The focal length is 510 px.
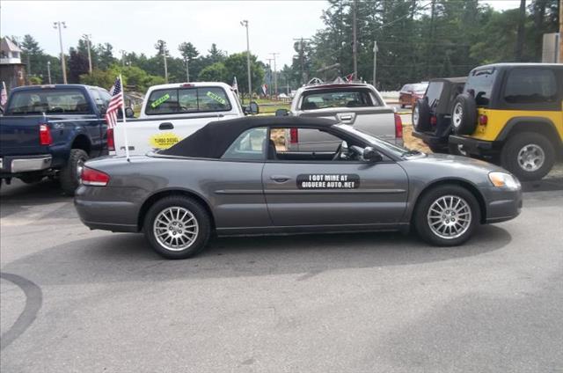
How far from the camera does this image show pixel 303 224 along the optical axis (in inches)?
213

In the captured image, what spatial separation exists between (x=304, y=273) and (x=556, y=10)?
31.6 metres

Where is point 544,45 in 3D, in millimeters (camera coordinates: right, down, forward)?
(7018, -3761, 13500)

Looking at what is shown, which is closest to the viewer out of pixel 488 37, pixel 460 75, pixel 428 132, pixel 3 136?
pixel 3 136

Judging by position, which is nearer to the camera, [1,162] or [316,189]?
[316,189]

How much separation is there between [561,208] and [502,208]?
96.6 inches

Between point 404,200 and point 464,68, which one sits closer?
point 404,200

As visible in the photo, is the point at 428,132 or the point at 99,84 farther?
the point at 99,84

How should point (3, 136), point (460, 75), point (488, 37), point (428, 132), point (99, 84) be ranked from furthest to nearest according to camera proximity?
point (460, 75)
point (99, 84)
point (488, 37)
point (428, 132)
point (3, 136)

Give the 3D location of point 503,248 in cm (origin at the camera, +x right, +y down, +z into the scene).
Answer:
(237, 66, 541)

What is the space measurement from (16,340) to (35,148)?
5.73m

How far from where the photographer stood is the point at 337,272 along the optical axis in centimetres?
487

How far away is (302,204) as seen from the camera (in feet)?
17.5

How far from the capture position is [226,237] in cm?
603

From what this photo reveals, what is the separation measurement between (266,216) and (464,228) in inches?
83.9

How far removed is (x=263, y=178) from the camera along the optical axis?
533 cm

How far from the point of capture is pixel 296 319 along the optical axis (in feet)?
12.7

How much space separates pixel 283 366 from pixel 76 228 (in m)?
5.07

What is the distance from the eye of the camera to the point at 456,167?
5.50 metres

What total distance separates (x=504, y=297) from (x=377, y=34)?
237 feet

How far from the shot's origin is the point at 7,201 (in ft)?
32.0

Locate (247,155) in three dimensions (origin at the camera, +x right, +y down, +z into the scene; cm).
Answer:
(-37, -34, 550)

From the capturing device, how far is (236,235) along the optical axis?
5.50 m
